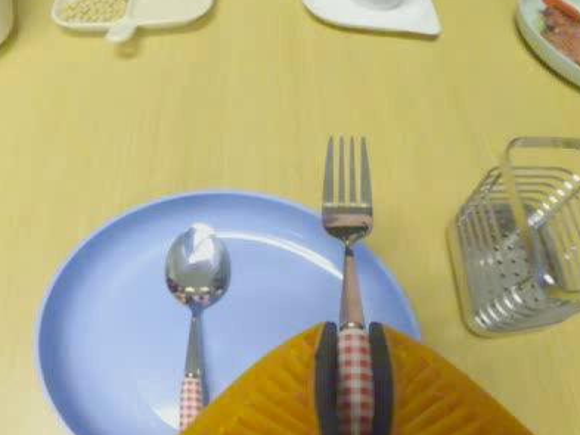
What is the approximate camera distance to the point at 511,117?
37.5 centimetres

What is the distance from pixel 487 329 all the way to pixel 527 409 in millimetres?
67

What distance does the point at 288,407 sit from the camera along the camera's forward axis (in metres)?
0.106

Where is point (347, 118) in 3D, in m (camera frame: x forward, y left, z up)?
(0.357, -0.043, 0.085)

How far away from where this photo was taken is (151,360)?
249mm

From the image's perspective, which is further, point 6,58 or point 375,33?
point 375,33

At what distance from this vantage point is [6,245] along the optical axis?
0.278 m

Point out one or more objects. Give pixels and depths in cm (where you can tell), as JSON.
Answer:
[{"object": "shiny spoon", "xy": [195, 283], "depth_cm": 26.5}, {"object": "round blue plate", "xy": [114, 313], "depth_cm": 25.9}, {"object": "fork", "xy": [347, 210]}, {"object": "wire cutlery holder", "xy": [549, 235]}]

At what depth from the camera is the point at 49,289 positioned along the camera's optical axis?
238 millimetres

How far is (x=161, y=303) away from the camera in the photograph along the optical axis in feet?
0.872

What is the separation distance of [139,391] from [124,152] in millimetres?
180

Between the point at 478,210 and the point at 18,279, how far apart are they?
0.285 meters

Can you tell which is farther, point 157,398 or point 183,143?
point 183,143

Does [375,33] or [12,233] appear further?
[375,33]

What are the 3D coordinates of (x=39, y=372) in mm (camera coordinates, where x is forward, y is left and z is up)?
(216, 132, -97)

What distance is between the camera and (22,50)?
359mm

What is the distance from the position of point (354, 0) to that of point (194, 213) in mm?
306

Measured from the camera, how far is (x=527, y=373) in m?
0.259
